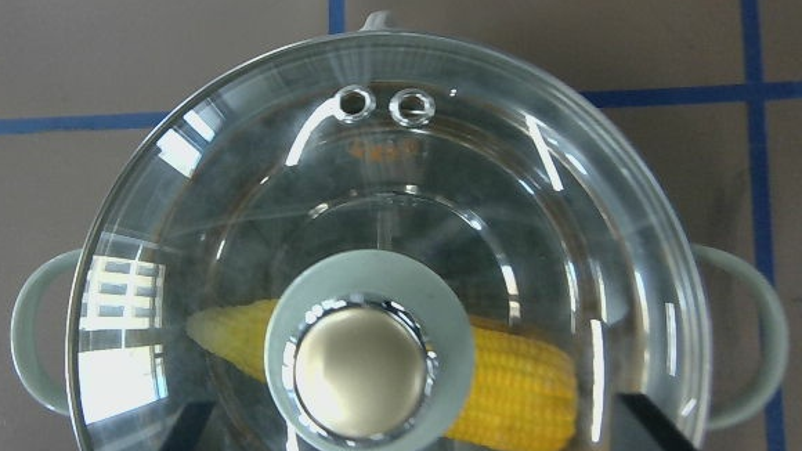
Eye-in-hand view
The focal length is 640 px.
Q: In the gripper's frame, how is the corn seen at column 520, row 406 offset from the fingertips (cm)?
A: right: 4.8 centimetres, down: 3.8 centimetres, forward: 8.3 centimetres
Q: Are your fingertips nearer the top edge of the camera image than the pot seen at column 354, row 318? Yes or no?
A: no
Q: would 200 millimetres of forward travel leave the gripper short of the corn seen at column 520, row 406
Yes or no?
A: no
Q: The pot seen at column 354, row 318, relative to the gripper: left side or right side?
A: left
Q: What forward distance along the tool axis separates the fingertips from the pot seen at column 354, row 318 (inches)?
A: 0.6 inches
